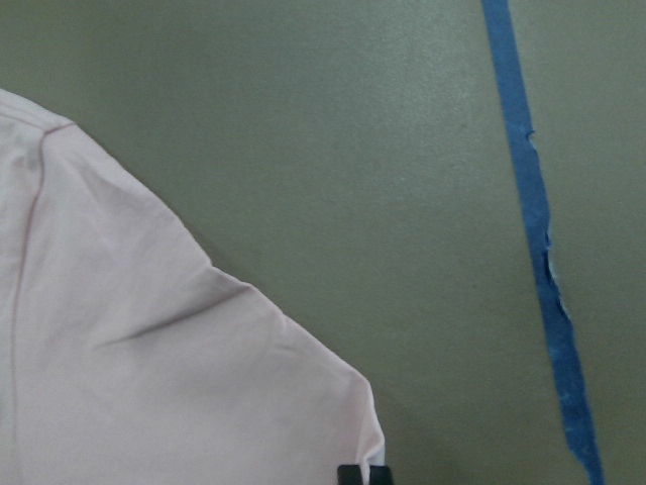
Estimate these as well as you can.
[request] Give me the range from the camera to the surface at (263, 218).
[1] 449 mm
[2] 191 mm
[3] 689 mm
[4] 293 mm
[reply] [2]
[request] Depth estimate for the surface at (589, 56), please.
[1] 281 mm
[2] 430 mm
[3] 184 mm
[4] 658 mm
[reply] [3]
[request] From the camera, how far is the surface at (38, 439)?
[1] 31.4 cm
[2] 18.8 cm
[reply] [2]
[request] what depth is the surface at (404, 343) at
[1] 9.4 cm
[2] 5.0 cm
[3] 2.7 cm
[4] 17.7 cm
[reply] [4]
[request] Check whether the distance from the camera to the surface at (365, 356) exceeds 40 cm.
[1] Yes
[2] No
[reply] [2]
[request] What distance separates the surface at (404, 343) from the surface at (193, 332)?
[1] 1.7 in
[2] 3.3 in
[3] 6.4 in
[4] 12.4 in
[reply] [2]
